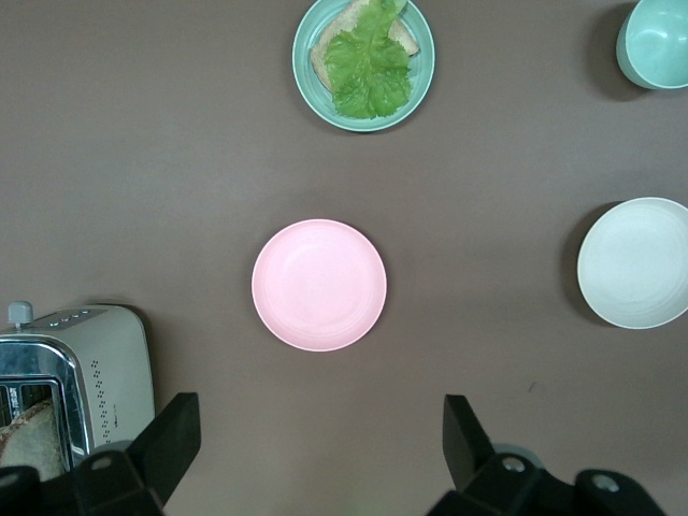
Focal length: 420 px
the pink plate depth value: 63.9 cm
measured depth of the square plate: not visible
